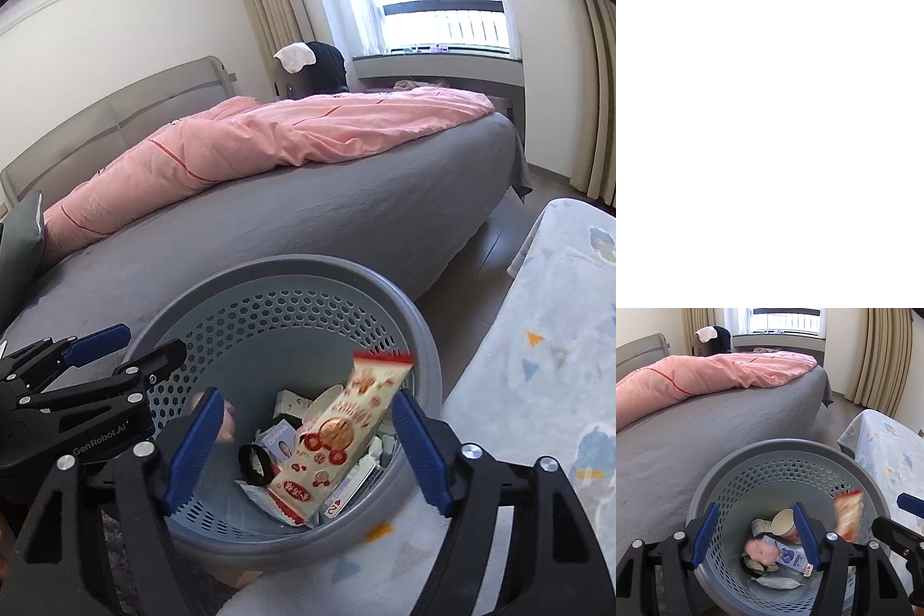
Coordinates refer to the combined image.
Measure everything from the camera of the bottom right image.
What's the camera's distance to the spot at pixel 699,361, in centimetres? I'd estimate 29 centimetres.
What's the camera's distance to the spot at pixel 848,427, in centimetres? I'd estimate 53 centimetres.
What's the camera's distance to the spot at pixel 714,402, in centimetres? I'd estimate 32 centimetres.
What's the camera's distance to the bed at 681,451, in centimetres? I'd estimate 21 centimetres.
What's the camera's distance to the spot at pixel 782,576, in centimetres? I'd estimate 27 centimetres.
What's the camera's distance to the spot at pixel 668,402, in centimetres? I'd estimate 30 centimetres.
